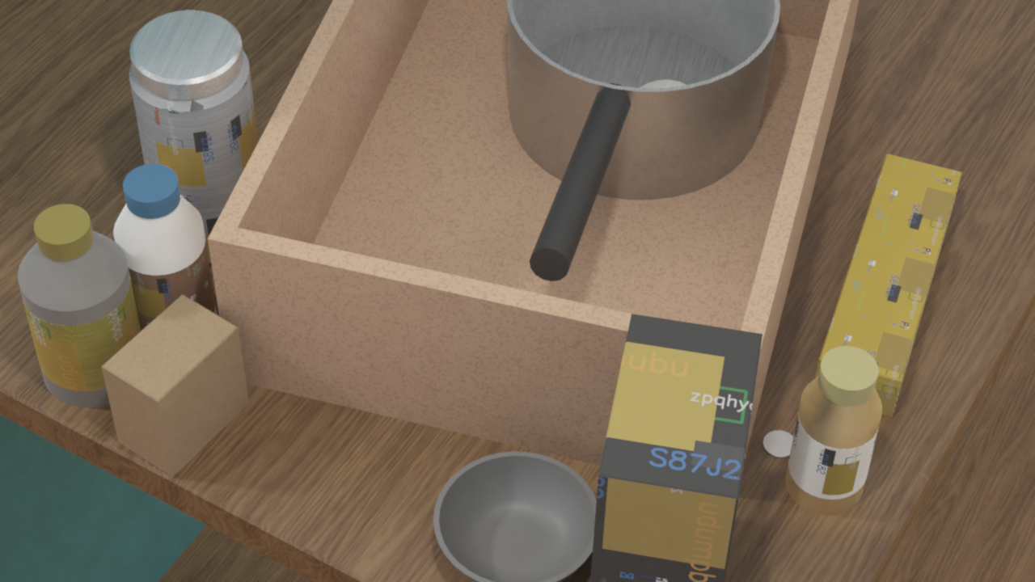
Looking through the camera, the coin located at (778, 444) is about 113.1 cm away.
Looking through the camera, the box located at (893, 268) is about 117.8 cm away.
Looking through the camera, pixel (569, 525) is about 108.3 cm away.
